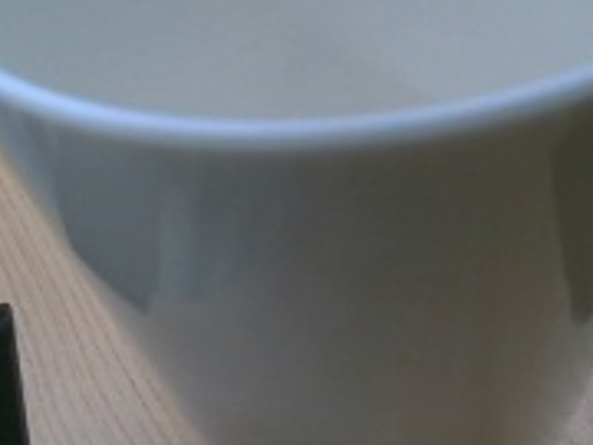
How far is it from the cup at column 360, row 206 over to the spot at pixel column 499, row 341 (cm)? about 2.6 centimetres
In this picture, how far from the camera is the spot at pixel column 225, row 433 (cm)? about 8.8 centimetres
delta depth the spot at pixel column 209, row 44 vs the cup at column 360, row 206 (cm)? about 5.3 centimetres
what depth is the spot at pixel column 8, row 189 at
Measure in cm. about 18.6 centimetres
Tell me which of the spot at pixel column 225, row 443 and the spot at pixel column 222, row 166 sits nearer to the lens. the spot at pixel column 222, row 166
